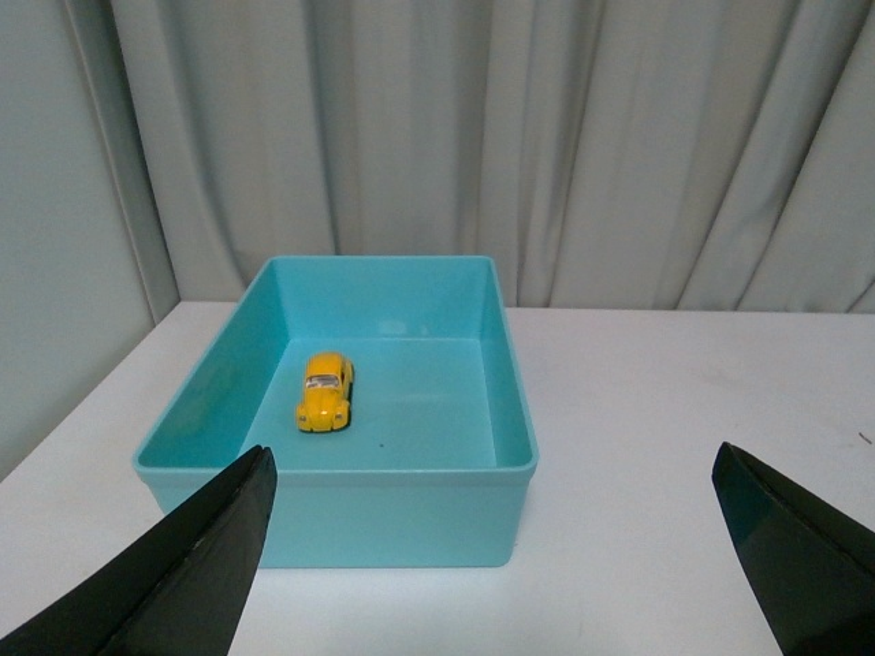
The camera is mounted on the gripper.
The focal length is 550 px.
Please report the distance between the fingertips and the bin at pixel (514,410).
Looks like 26.6 cm.
Is the target, the toy, left or right of where the fingers are?
Looks like left.
how far ahead along the gripper direction is the toy
31.0 cm along the approach axis.
